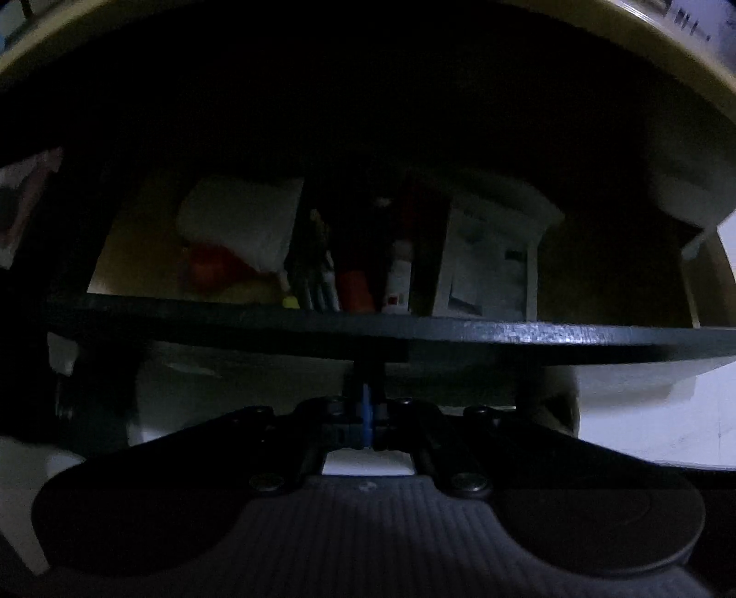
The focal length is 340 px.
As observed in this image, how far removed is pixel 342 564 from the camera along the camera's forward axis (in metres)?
0.038

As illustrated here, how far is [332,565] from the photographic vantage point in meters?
0.038

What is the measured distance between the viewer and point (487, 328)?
7.2cm

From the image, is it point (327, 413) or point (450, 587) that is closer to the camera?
point (450, 587)

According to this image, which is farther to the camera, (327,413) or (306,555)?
(327,413)

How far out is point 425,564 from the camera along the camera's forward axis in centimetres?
3.8

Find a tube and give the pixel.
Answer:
(399, 280)

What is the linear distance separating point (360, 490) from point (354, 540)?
0.013 metres

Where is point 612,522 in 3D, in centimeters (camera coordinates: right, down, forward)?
(4.1, 3.8, 3.7)

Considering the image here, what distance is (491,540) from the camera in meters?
0.041

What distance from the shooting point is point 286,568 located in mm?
36

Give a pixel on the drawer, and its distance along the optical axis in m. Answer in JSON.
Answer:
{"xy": [413, 333], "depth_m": 0.073}

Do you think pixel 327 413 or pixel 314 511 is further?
pixel 327 413

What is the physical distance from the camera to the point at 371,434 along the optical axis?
9.2 cm

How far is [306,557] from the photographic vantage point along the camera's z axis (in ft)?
0.128

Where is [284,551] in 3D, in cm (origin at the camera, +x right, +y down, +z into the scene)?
(-1.2, 3.7, 4.0)

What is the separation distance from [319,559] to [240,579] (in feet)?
0.039

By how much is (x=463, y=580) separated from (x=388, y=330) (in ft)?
0.169
